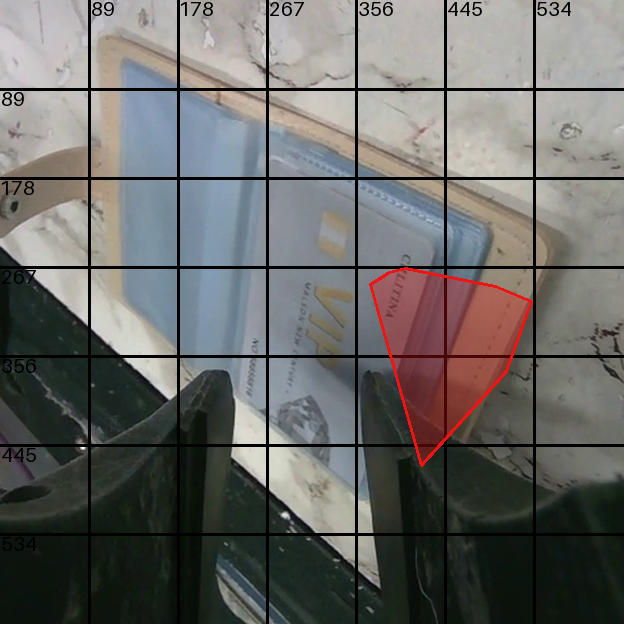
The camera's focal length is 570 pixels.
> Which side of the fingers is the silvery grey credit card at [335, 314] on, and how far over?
Maybe 0.4 inches to the right.
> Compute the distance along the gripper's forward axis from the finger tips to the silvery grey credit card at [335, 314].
Around 0.7 inches forward.
